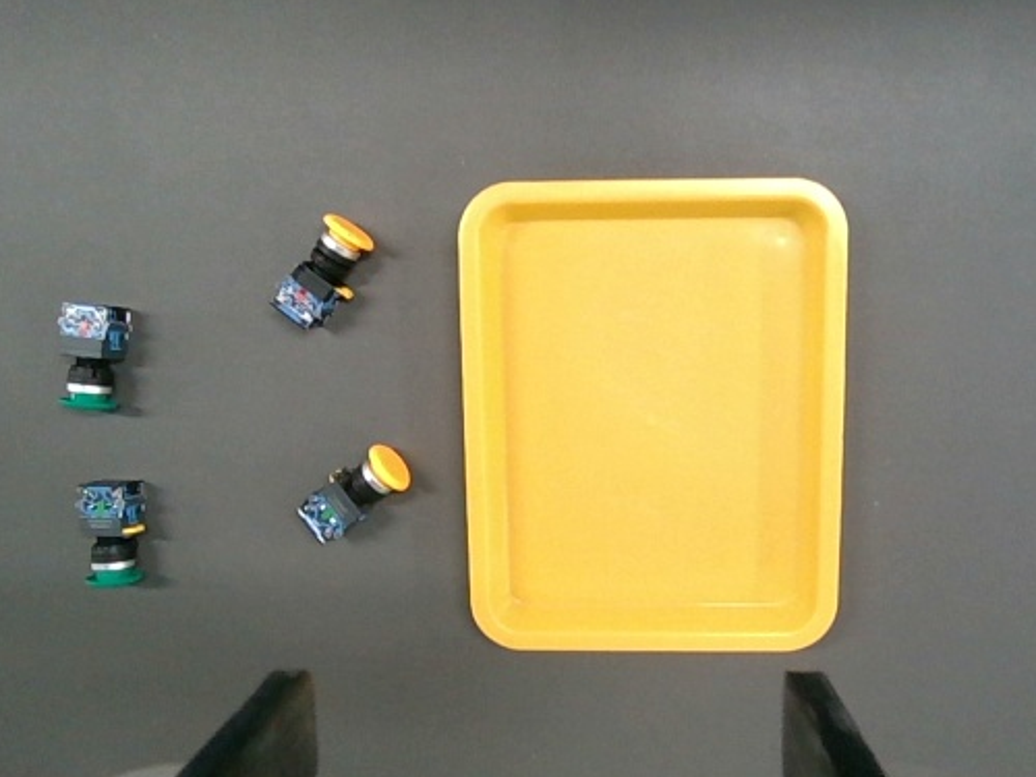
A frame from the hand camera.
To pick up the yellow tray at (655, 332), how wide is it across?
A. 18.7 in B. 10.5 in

B

